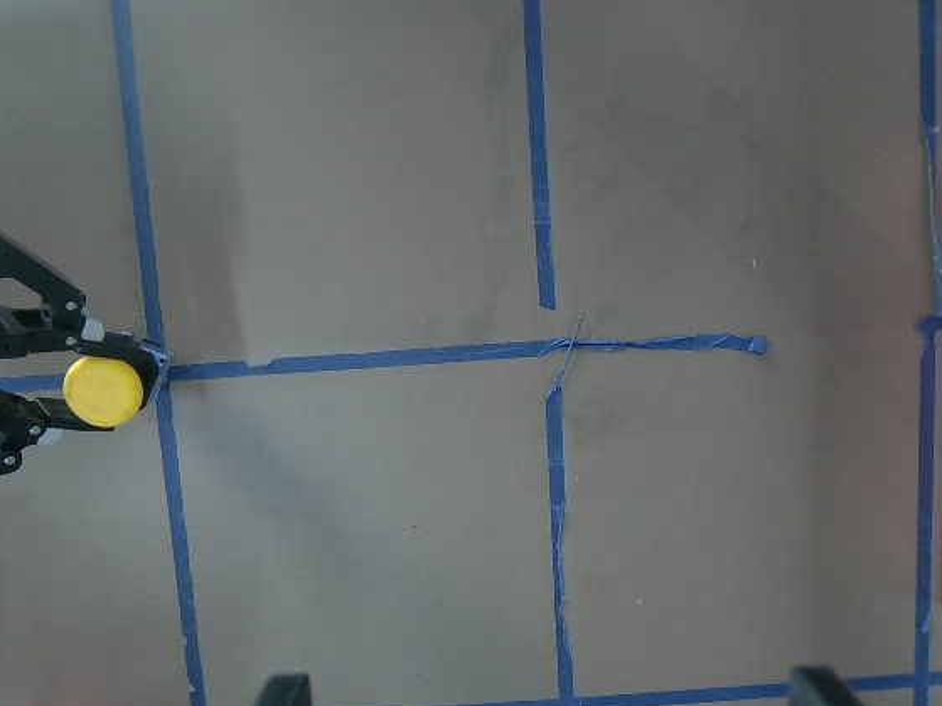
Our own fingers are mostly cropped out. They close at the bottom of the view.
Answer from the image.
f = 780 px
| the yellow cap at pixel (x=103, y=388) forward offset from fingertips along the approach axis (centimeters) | 25.1 |
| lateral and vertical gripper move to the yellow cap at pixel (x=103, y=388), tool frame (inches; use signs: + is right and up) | (-8.4, 1.6) |
